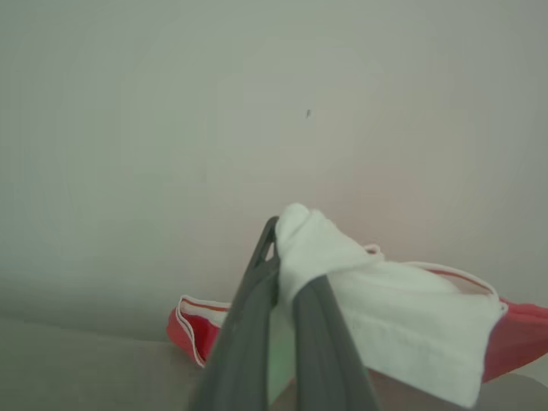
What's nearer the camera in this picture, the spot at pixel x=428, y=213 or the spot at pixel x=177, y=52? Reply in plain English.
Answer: Of the spot at pixel x=428, y=213 and the spot at pixel x=177, y=52, the lower depth value goes to the spot at pixel x=177, y=52.
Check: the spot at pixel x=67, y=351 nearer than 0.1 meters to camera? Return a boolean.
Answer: false
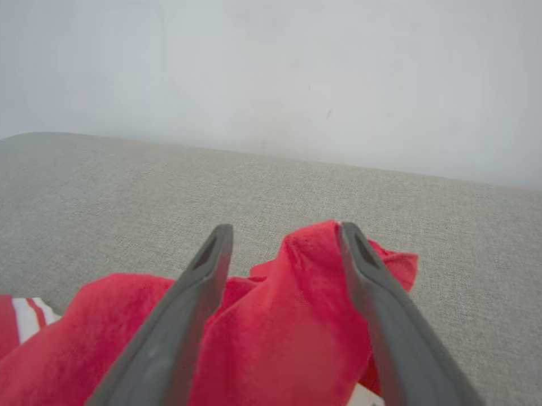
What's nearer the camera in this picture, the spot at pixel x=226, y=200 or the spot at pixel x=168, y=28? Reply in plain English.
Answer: Of the spot at pixel x=226, y=200 and the spot at pixel x=168, y=28, the lower depth value goes to the spot at pixel x=226, y=200.
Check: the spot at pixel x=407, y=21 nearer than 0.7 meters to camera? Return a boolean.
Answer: true
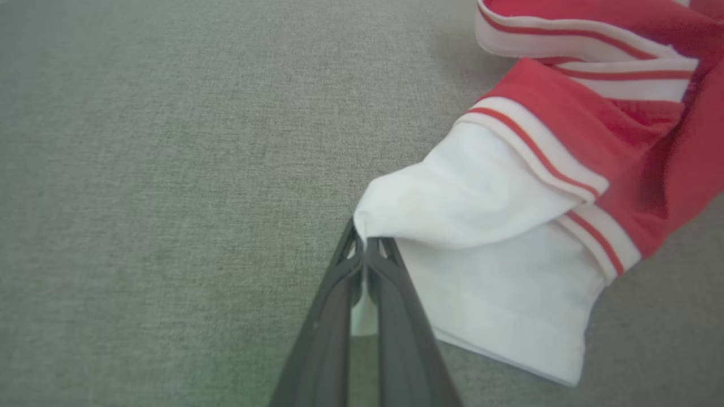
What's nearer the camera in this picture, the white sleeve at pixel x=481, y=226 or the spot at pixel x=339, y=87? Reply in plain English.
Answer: Of the white sleeve at pixel x=481, y=226 and the spot at pixel x=339, y=87, the lower depth value goes to the white sleeve at pixel x=481, y=226.
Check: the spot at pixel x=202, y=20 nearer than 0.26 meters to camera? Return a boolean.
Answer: true
